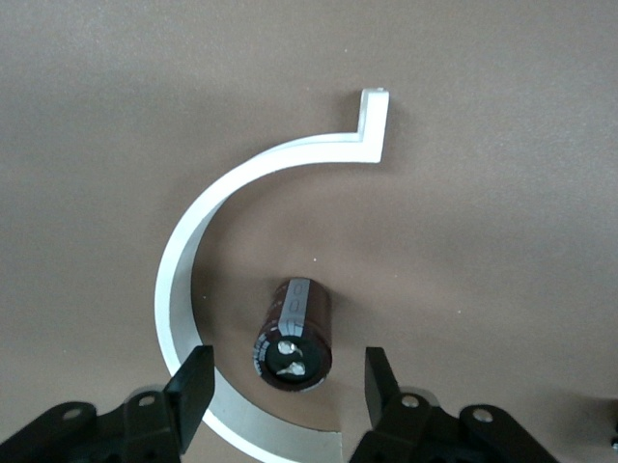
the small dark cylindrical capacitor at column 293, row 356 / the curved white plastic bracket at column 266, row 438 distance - 0.076 meters
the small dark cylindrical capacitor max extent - 0.048 meters
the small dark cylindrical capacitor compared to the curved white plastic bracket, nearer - the small dark cylindrical capacitor
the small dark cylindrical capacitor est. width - 0.027 meters
